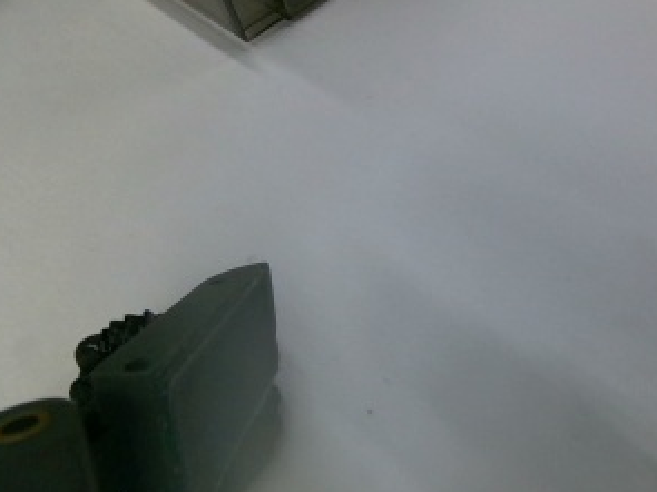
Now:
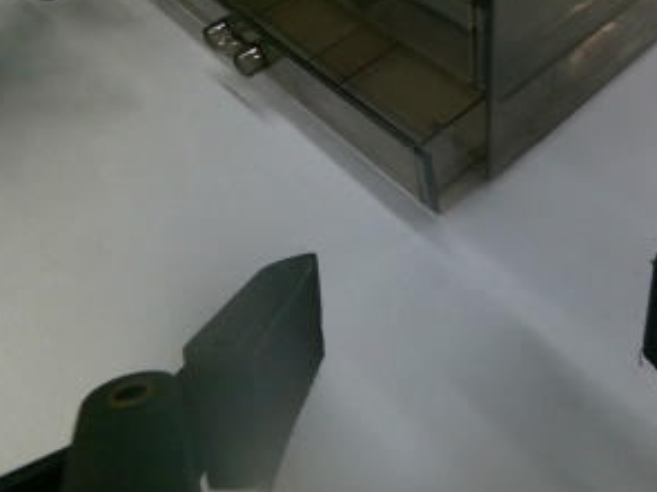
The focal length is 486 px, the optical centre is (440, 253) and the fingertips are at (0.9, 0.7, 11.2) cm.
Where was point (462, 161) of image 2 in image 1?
[269, 6]
